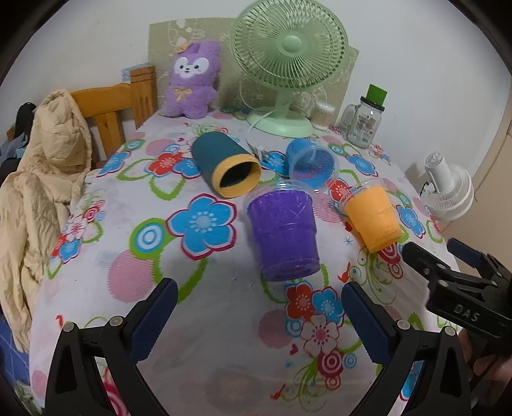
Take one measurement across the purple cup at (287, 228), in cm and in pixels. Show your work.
True size ≈ 6.1 cm
Edge pixels: (251, 236), (315, 223)
Size in pixels = √((315 - 251)² + (236 - 223)²) = 65 px
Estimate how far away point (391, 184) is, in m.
0.373
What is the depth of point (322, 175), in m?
0.302
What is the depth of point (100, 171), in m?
0.264
